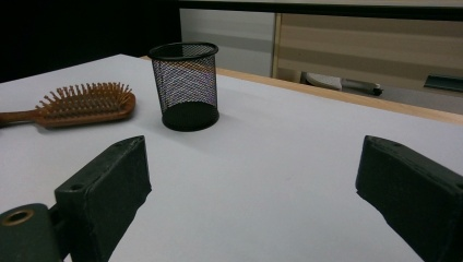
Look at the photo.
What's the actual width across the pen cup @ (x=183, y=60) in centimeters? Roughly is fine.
8 cm

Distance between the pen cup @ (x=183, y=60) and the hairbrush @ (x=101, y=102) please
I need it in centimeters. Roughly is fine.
17 cm

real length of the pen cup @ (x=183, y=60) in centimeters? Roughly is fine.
12 cm

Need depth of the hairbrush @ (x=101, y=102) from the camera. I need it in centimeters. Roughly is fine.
36 cm

